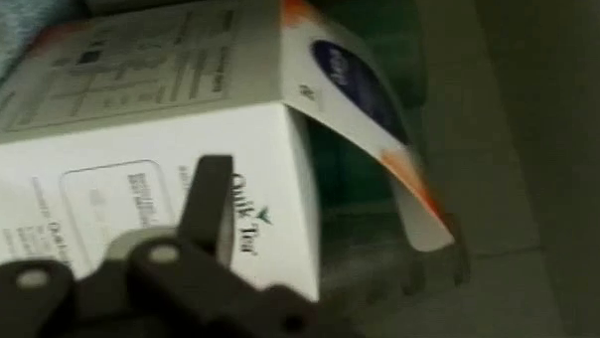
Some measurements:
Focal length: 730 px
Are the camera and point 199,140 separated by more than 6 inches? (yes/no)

yes

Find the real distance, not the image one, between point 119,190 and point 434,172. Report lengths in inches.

13.3

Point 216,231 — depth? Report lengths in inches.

5.0

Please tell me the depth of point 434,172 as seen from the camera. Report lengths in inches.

22.3

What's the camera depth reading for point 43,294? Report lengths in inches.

4.1

